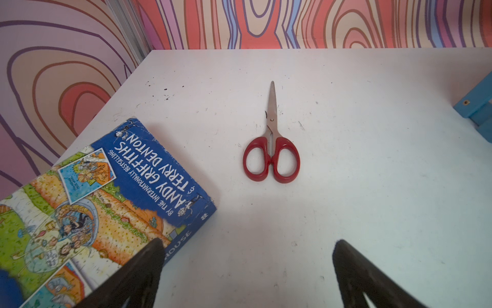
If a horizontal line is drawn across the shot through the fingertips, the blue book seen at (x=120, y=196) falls above it.
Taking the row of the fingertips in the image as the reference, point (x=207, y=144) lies above it.
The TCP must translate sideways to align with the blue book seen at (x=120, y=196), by 11.2 cm to the left.
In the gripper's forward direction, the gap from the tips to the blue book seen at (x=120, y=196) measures 5.7 cm.
